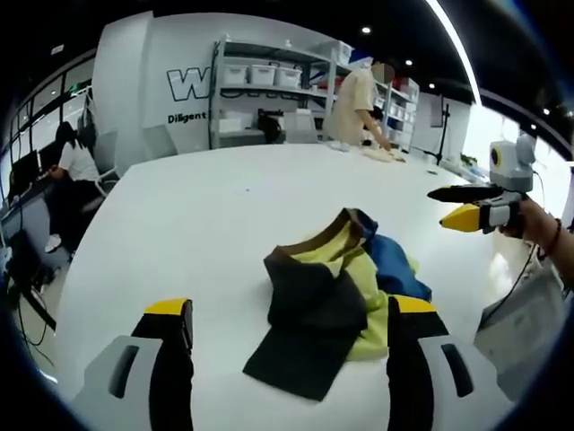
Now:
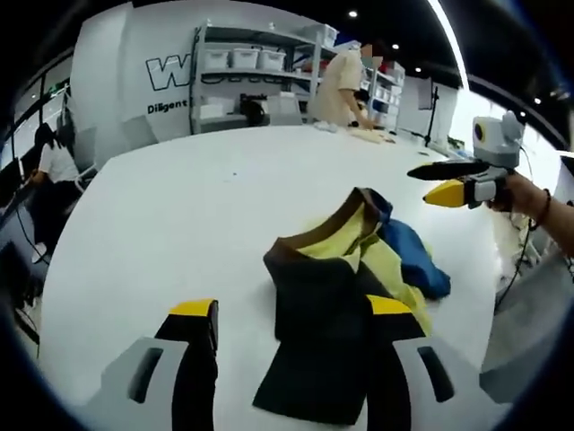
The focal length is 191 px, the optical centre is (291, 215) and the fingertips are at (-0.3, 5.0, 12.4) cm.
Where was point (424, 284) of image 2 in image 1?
[400, 292]
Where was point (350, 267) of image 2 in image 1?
[329, 271]
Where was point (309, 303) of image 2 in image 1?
[294, 295]
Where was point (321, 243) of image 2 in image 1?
[312, 252]
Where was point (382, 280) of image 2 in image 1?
[359, 285]
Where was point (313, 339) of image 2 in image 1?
[296, 325]
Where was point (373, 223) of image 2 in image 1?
[357, 238]
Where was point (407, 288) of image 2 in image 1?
[382, 294]
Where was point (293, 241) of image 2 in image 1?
[289, 249]
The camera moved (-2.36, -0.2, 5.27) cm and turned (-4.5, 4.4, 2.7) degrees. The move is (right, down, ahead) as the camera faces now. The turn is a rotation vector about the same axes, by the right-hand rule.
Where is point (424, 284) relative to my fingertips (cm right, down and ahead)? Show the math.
Match in image 1: (400, 292)
Lens distortion: too large to triangulate
Depth by eye ~ 17.8 cm
Right of the camera ~ 16.1 cm
Down from the camera ~ 8.3 cm
Offset = (right, down, depth) - fingertips = (16.1, 8.3, 17.8) - (-0.3, 5.0, 12.4) = (16.4, 3.3, 5.4) cm
Between the fingers? no
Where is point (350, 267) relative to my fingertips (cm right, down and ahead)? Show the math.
Match in image 1: (329, 271)
Lens distortion: small
Corrected for the turn = (329, 271) rotated by (4.5, -4.4, -2.7) degrees = (316, 253)
Parallax in x = 316 - 350 = -34 px
Pixels from centre = 316 - 291 = 25 px
Depth = (focal length * move right - pixels from centre * move ahead) / parallax = (191 * (-2.36) - 25 * 5.27) / (-34) = (-450.76 - 131.75) / (-34) = -582.51 / (-34) = 17.1 cm
Right of the camera ~ 5.6 cm
Down from the camera ~ 4.9 cm
Offset = (right, down, depth) - fingertips = (5.6, 4.9, 17.1) - (-0.3, 5.0, 12.4) = (5.9, -0.1, 4.7) cm
Between the fingers? no
